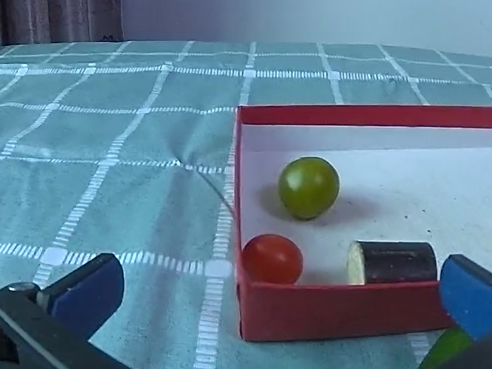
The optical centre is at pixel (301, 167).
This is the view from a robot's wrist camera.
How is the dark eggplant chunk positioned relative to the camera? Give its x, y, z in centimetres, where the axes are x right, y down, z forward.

(4.4, 4.9, 18.7)

